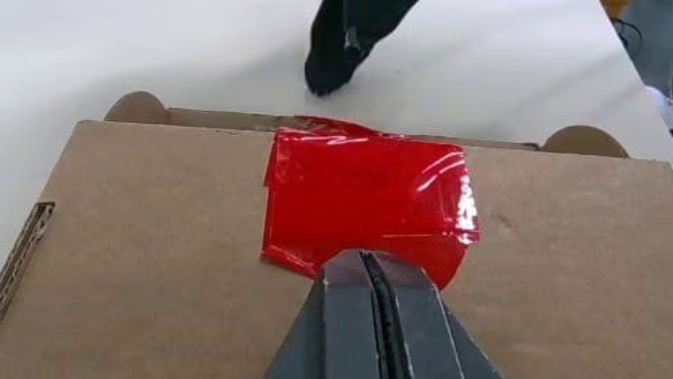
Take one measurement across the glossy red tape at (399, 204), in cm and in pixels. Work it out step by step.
Actual span: about 4.7 cm
Opposite edges: (267, 194), (477, 211)
Apparent span = sqrt((477 - 267)^2 + (211 - 194)^2) = 211 px
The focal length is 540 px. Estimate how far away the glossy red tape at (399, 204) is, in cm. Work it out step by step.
Depth = focal length * actual span / apparent span = 540 * 4.7 / 211 = 12.0 cm
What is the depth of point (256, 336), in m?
0.101
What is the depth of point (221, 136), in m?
0.136
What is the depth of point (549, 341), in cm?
10.5
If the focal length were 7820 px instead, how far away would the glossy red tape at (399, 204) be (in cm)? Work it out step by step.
Depth = focal length * actual span / apparent span = 7820 * 4.7 / 211 = 174.2 cm
